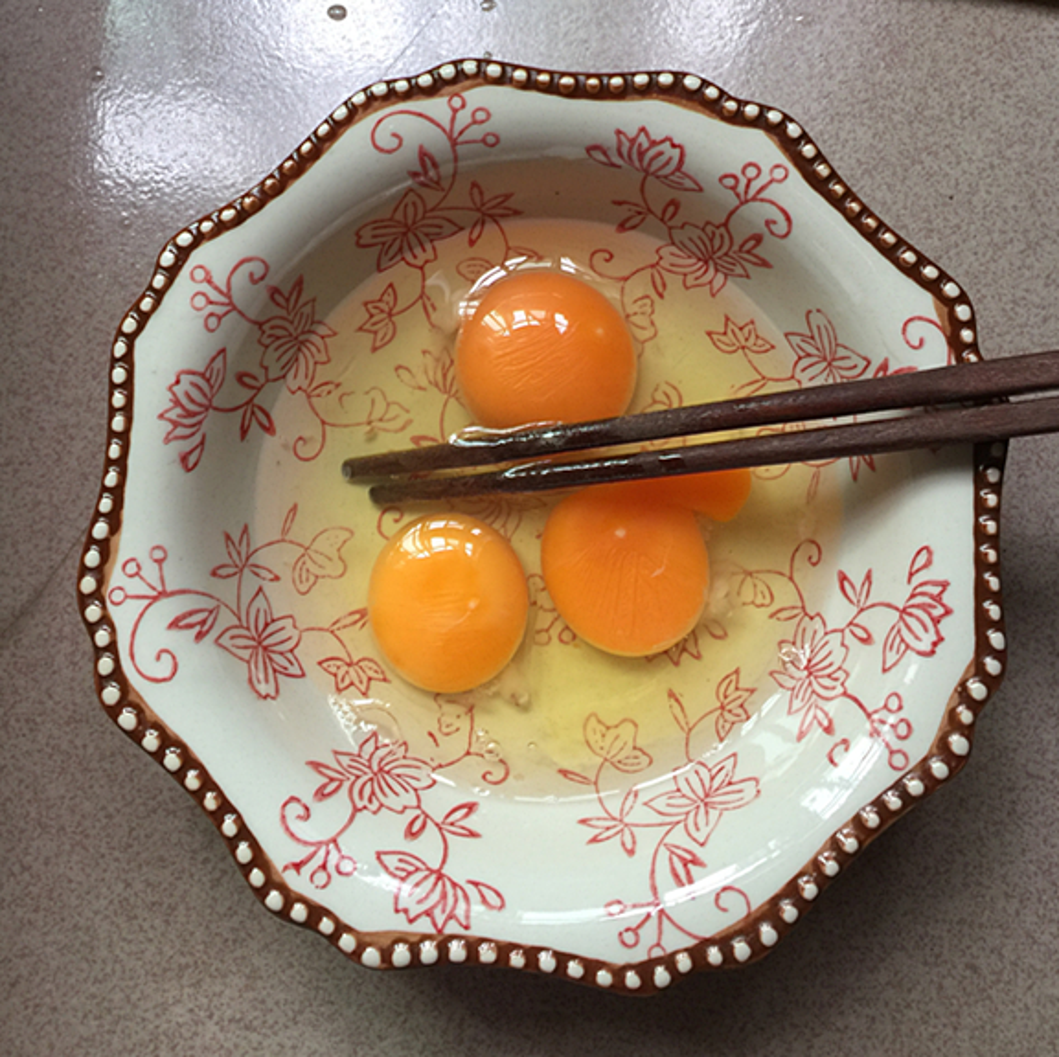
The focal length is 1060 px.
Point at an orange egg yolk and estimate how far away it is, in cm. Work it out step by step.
Pixel: (545, 353)
Edge pixels: (456, 353), (635, 353)
Apparent size = 635 - 456 = 179 px
Physical size ~ 4.1 cm
Distance = focal length * physical size / apparent size = 1060 * 4.1 / 179 = 24.3 cm
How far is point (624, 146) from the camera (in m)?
0.222
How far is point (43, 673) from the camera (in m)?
0.251
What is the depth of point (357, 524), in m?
0.256
